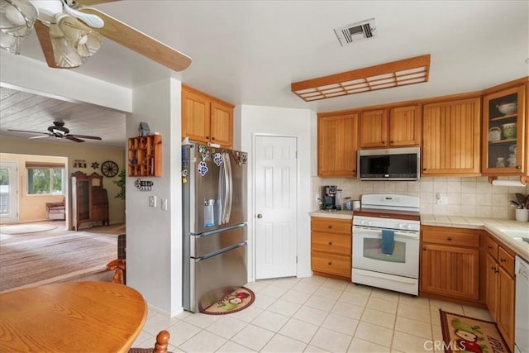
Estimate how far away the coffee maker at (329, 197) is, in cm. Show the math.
Edge pixels: (329, 185), (329, 209)
True size ≈ 36.5 cm
Apparent size = 209 - 185 = 24 px
Focal length ≈ 260 px
Depth = focal length * true size / apparent size = 260 * 36.5 / 24 = 395.4 cm
